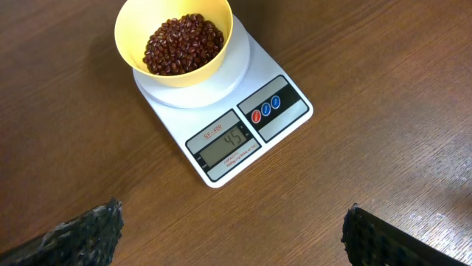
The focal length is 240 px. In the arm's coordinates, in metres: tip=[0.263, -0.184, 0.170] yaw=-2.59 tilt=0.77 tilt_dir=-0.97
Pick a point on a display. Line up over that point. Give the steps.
Display: at (231, 140)
Where the gripper would land: (243, 214)
Offset right in the picture ≈ -0.013 m
Offset up in the picture ≈ 0.081 m
Picture right, in the arm's axes = (cos(yaw), sin(yaw)) = (cos(-2.59), sin(-2.59)) = (-0.852, -0.524)
Picture up, in the arm's axes = (-sin(yaw), cos(yaw)) = (0.524, -0.852)
Move = offset right × picture right + offset up × picture up = -0.013 × (-0.852, -0.524) + 0.081 × (0.524, -0.852) = (0.054, -0.062) m
Goal = tip + move = (0.263, -0.184) + (0.054, -0.062) = (0.317, -0.246) m
Length of the move = √(0.054² + (-0.062)²) = 0.082 m
Lined up to begin with (within 0.02 m)? 0.082 ≥ 0.02, so no
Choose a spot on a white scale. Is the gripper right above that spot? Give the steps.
White scale: at (228, 117)
Where the gripper would land: (243, 214)
Offset right in the picture ≈ -0.017 m
Offset up in the picture ≈ 0.107 m
Picture right, in the arm's axes = (cos(yaw), sin(yaw)) = (cos(-2.59), sin(-2.59)) = (-0.852, -0.524)
Picture up, in the arm's axes = (-sin(yaw), cos(yaw)) = (0.524, -0.852)
Move = offset right × picture right + offset up × picture up = -0.017 × (-0.852, -0.524) + 0.107 × (0.524, -0.852) = (0.071, -0.082) m
Goal = tip + move = (0.263, -0.184) + (0.071, -0.082) = (0.334, -0.266) m
Length of the move = √(0.071² + (-0.082)²) = 0.108 m
Lined up (within 0.02 m)? 0.108 ≥ 0.02, so no
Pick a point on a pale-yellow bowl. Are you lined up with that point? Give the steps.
Pale-yellow bowl: at (143, 14)
Where the gripper would land: (243, 214)
Offset right in the picture ≈ -0.109 m
Offset up in the picture ≈ 0.209 m
Picture right, in the arm's axes = (cos(yaw), sin(yaw)) = (cos(-2.59), sin(-2.59)) = (-0.852, -0.524)
Picture up, in the arm's axes = (-sin(yaw), cos(yaw)) = (0.524, -0.852)
Move = offset right × picture right + offset up × picture up = -0.109 × (-0.852, -0.524) + 0.209 × (0.524, -0.852) = (0.202, -0.121) m
Goal = tip + move = (0.263, -0.184) + (0.202, -0.121) = (0.465, -0.305) m
Length of the move = √(0.202² + (-0.121)²) = 0.235 m
Lined up (within 0.02 m)? 0.235 ≥ 0.02, so no
